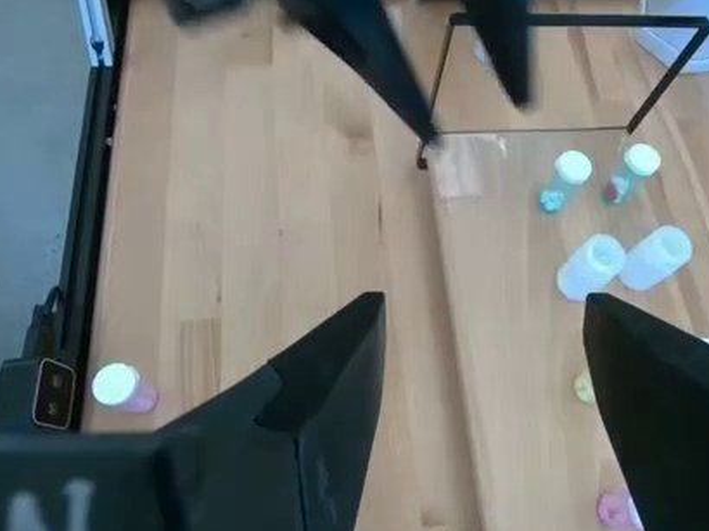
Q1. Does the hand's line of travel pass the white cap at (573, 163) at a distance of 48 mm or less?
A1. no

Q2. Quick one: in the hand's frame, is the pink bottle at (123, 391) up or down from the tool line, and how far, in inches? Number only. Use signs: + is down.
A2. 6.8

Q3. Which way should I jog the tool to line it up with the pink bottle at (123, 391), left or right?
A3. left

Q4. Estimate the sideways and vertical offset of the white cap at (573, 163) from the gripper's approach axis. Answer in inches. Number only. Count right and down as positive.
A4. 4.0, 2.1

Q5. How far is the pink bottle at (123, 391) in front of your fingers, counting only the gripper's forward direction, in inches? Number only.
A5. 8.0

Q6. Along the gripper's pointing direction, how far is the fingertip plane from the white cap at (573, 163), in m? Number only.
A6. 0.330

